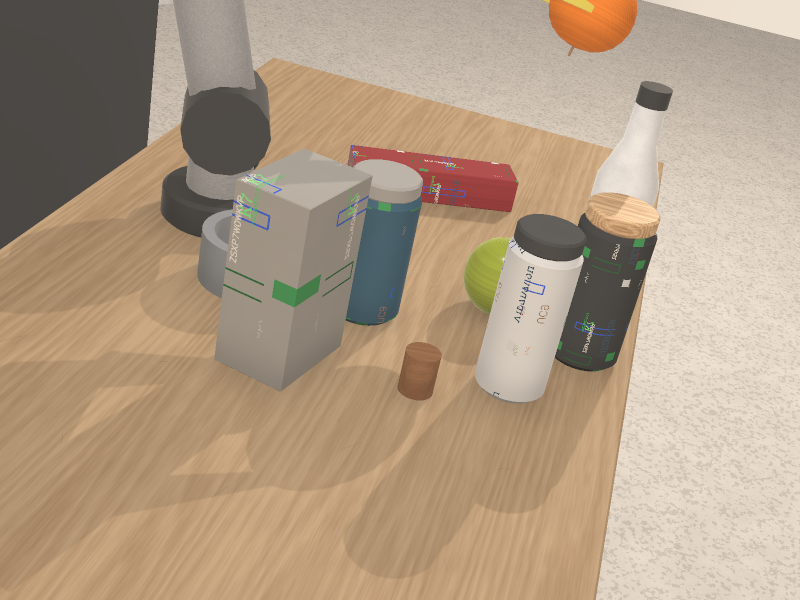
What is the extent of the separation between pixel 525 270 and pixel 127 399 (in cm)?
32.3

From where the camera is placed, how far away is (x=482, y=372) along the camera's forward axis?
944mm

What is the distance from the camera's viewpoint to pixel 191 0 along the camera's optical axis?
39.38 inches

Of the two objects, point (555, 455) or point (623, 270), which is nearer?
point (555, 455)

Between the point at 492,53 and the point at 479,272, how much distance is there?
3.166 meters

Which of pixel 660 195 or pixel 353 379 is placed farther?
pixel 660 195

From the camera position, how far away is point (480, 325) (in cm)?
105.0

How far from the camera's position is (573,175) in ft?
4.686

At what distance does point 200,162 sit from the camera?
3.487 ft

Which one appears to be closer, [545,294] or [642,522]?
[545,294]

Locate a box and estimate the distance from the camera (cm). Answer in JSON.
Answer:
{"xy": [290, 266], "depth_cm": 84.5}

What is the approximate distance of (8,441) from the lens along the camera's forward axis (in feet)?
2.575

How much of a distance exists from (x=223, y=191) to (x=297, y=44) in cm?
274.8

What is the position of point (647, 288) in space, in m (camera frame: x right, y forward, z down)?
(0.581, 2.625, -0.027)

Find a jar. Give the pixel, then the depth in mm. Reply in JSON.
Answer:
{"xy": [607, 279], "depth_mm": 961}

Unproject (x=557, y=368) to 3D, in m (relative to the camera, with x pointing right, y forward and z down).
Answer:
(0.142, 1.009, 0.062)

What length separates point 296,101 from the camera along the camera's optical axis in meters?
1.475

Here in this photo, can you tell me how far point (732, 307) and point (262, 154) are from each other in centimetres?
180.9

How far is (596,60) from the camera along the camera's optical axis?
4.244m
